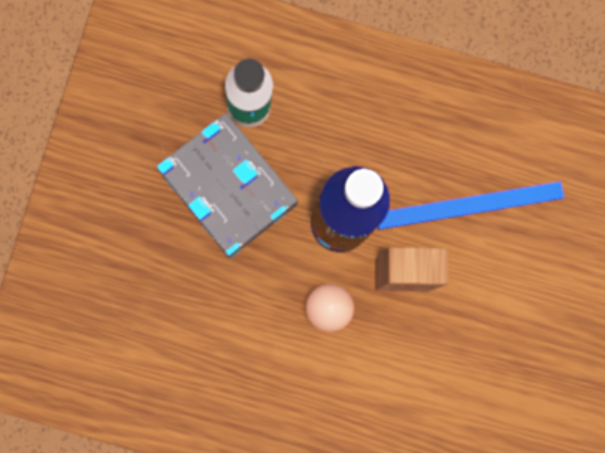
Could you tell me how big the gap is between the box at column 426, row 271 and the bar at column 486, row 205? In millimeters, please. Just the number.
30
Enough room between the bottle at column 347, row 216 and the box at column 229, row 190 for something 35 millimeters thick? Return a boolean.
False
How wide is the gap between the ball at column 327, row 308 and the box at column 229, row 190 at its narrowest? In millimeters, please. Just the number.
81
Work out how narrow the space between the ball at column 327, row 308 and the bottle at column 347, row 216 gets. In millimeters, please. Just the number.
36
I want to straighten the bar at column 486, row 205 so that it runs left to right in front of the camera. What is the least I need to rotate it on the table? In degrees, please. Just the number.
10
